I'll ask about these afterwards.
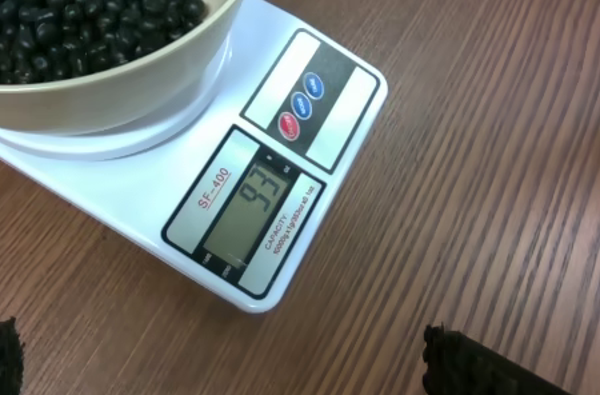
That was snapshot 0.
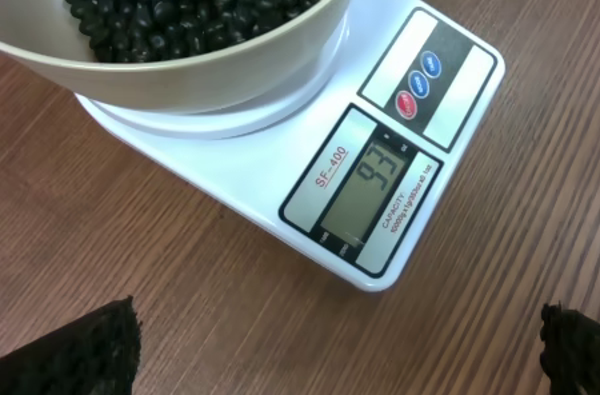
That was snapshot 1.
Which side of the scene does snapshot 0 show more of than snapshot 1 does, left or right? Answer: right
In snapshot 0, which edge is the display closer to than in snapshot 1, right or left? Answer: left
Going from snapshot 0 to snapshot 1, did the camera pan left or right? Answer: left
